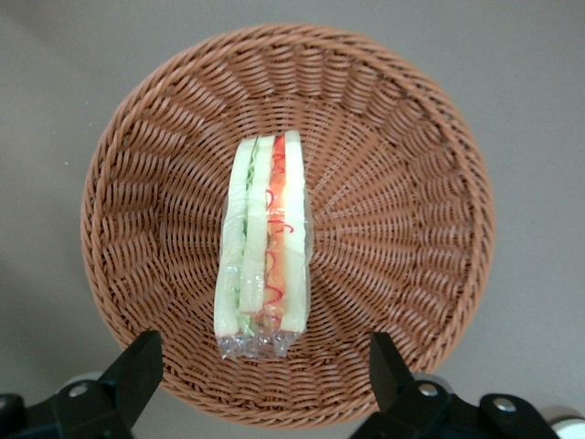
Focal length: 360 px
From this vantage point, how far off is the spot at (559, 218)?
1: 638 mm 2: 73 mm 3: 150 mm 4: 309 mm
4
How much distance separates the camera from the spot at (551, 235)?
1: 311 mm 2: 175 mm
1
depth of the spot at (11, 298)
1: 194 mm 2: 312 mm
2
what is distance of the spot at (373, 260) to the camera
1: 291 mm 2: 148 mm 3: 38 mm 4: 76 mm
1
